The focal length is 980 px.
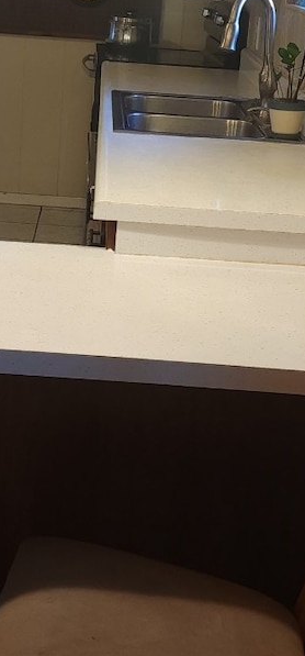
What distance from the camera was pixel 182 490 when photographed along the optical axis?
5.77 ft

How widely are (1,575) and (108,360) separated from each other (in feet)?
2.24

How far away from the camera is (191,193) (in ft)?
6.22

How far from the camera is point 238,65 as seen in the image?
4103mm

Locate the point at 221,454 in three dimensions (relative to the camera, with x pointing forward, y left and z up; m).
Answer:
(1.73, -0.11, -0.21)

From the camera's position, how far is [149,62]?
4207mm

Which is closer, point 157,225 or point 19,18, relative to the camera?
point 157,225

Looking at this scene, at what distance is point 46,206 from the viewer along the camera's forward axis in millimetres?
5084

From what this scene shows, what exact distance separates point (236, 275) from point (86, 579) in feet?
1.94

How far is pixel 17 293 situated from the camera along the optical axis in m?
1.52

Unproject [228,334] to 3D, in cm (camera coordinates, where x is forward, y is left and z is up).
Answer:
(145, -11, -1)

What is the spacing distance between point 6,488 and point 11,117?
3.51 metres

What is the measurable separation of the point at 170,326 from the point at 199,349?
87 millimetres

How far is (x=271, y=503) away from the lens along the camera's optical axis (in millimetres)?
1773

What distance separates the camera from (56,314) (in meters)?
1.45

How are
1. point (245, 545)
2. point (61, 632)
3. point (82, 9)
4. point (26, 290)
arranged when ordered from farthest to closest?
1. point (82, 9)
2. point (245, 545)
3. point (26, 290)
4. point (61, 632)

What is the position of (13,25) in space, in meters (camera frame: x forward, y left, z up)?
(4.80, 0.70, 1.53)

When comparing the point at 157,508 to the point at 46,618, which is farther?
the point at 157,508

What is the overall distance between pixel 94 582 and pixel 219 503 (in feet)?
1.43

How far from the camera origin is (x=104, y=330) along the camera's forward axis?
141 centimetres

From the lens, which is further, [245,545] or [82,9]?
[82,9]

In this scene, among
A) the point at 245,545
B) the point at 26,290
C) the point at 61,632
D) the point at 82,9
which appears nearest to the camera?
the point at 61,632

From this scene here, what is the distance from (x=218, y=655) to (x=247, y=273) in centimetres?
67
